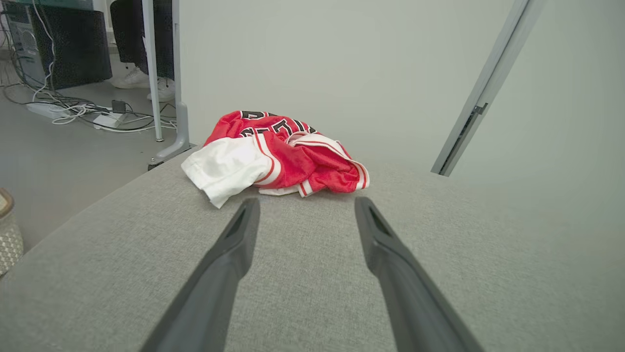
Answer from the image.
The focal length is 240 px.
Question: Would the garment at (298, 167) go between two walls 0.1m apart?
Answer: no

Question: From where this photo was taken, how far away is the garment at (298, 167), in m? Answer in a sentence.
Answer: The camera is 0.291m from the garment at (298, 167).

